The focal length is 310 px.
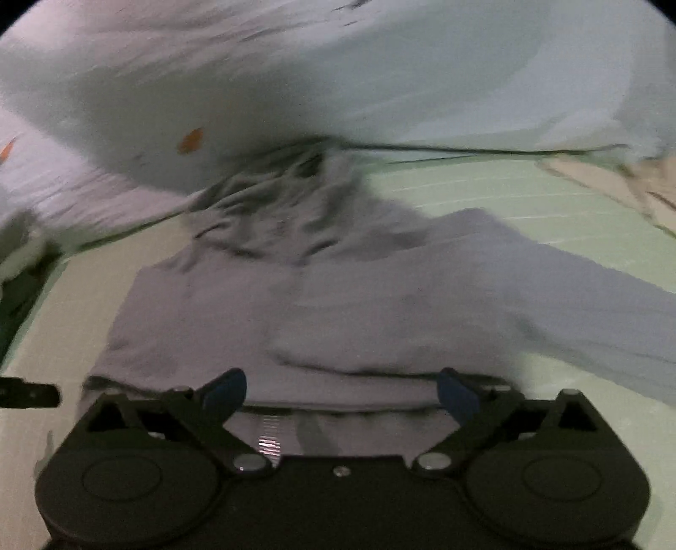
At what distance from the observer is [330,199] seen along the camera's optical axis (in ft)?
1.041

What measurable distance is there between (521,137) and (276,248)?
0.388 metres

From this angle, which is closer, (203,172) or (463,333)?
(463,333)

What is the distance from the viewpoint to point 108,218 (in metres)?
0.413

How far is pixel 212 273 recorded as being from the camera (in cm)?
28.4

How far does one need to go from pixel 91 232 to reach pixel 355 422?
549 millimetres

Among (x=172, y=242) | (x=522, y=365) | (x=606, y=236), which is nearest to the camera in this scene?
(x=522, y=365)

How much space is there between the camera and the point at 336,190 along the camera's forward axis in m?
0.326

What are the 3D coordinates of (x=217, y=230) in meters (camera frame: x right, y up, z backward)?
(-0.136, 0.068, -0.311)

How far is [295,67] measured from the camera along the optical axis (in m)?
0.281

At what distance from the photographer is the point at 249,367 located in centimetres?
19.7

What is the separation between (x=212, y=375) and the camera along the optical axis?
201 mm

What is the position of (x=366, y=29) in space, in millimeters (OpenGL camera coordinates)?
(22, 281, -247)

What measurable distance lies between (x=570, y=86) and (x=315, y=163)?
40.8 cm

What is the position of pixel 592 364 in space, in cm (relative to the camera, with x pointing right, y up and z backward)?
(17.3, -4.9, -16.6)

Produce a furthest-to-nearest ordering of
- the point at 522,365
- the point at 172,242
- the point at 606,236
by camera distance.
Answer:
the point at 172,242
the point at 606,236
the point at 522,365

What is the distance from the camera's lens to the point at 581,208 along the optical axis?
0.974ft

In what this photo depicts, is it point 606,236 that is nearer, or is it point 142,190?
point 606,236

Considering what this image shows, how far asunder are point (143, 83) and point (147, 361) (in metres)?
0.339

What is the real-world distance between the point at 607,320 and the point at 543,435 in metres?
0.211

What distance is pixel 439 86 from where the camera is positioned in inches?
12.27

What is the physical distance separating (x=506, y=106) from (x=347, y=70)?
0.746 feet
